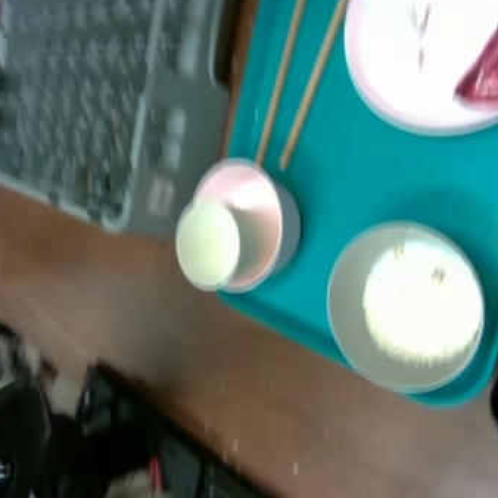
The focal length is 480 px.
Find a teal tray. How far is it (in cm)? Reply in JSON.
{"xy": [372, 174], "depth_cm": 41.4}
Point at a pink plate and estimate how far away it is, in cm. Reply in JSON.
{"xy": [408, 93], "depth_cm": 38.7}
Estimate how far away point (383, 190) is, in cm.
40.7
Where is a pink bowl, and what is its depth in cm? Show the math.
Pixel: (237, 183)
Edge pixels: (232, 159), (268, 274)
Apparent span = sqrt((268 - 232)^2 + (274 - 159)^2) = 121 px
True span ≈ 11.2 cm
Depth = focal length * true span / apparent span = 480 * 11.2 / 121 = 44.4 cm
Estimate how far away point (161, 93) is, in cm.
46.3
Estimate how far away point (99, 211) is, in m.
0.52
